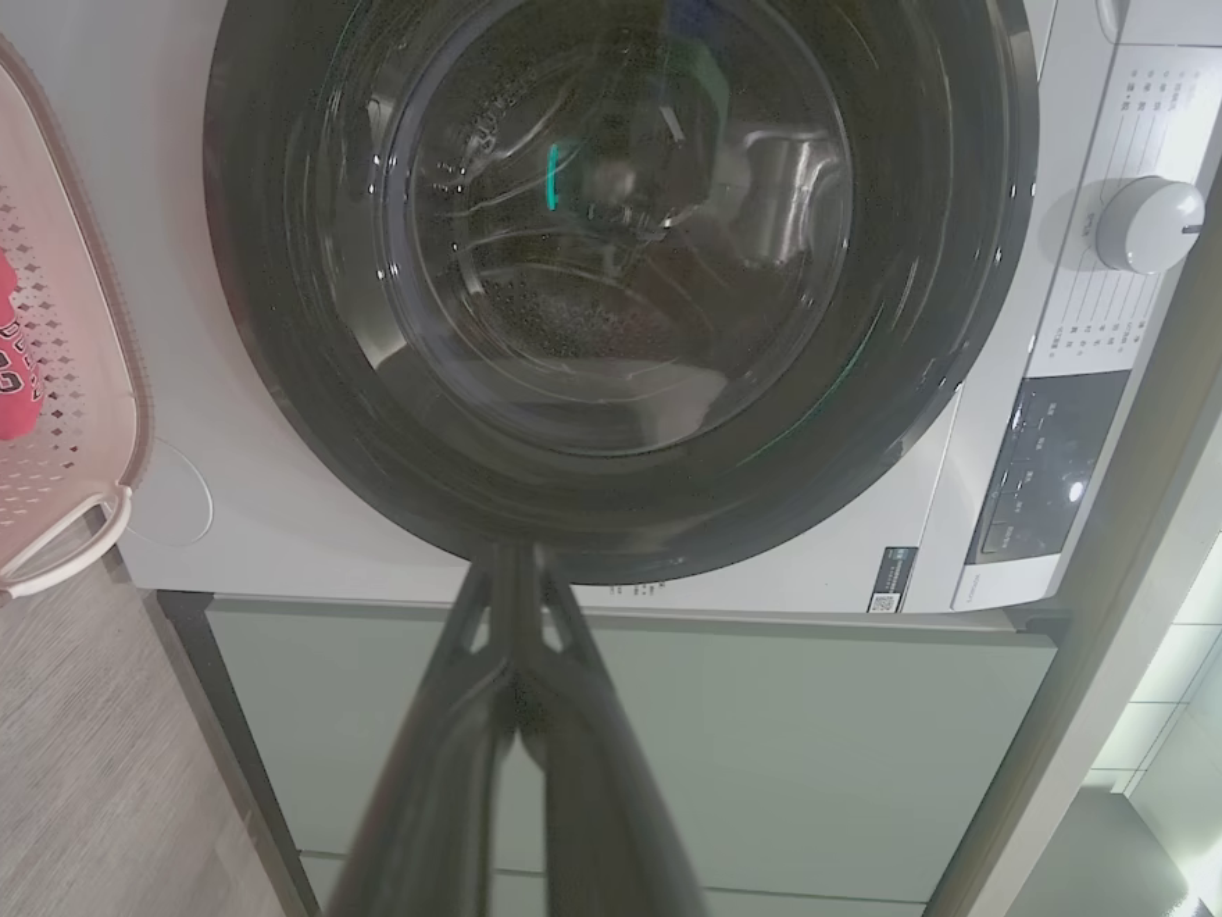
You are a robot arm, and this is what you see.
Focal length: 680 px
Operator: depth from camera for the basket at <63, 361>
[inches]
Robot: approx. 18.9 in
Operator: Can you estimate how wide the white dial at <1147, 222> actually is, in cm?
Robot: approx. 6.2 cm
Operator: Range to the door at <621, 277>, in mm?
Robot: approx. 482 mm
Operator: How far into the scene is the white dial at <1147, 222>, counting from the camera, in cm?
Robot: approx. 40.1 cm
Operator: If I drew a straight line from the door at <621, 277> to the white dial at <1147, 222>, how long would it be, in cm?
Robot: approx. 32.6 cm
